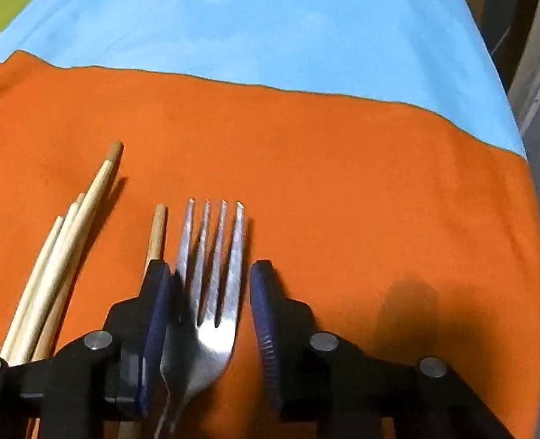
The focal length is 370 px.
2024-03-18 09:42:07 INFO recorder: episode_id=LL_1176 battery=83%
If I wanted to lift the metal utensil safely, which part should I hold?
By its handle, not the tines
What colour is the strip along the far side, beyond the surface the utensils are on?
It is light blue.
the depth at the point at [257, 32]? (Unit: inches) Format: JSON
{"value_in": 7.1}
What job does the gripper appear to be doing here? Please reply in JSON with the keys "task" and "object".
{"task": "picking up or placing an item of cutlery", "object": "fork"}
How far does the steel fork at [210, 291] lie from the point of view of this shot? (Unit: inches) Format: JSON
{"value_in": 4.8}
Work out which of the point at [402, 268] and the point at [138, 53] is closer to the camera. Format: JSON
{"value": "point at [402, 268]"}
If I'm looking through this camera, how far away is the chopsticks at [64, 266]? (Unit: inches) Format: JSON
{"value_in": 4.8}
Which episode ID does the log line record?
The episode ID in the log is LL_1176.
